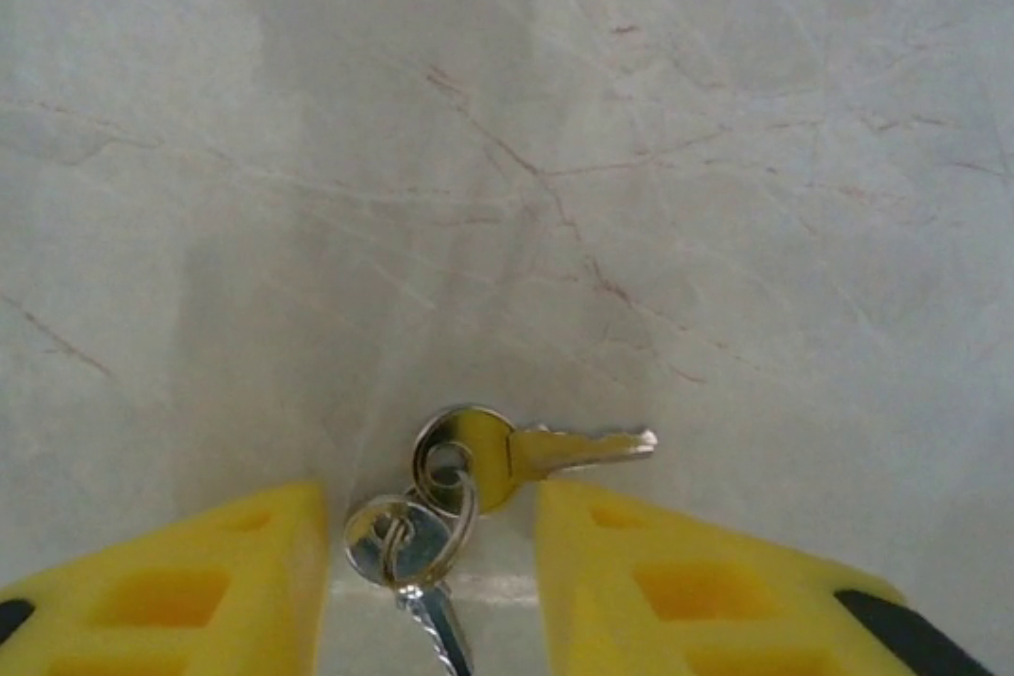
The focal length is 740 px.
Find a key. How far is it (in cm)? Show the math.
Location: (478, 442)
Edge pixels: (411, 463), (654, 447)
Size in the image = sqrt((654 - 411)**2 + (463 - 447)**2) = 244 px
Actual size ~ 3.1 cm
Distance = focal length * actual size / size in the image = 740 * 3.1 / 244 = 9.4 cm
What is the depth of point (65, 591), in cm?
6.5
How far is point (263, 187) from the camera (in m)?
0.084
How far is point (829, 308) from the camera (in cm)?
9.0
